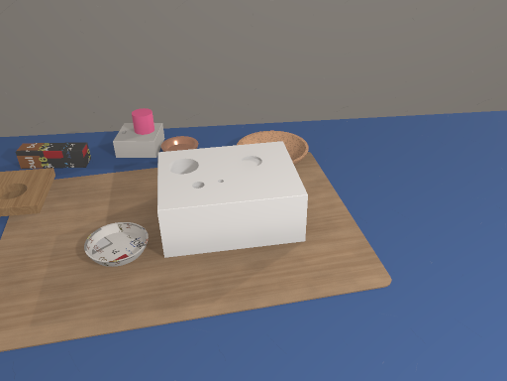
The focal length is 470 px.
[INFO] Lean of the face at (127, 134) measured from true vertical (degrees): 89
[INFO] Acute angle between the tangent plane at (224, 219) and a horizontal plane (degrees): 90
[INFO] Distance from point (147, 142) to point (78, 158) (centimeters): 11
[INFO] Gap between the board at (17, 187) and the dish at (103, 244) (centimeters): 11
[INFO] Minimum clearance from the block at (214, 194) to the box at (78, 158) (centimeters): 16
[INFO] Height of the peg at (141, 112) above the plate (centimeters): 3
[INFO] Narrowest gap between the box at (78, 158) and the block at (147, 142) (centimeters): 4
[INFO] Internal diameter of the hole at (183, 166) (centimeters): 4
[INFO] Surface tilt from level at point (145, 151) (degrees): 90
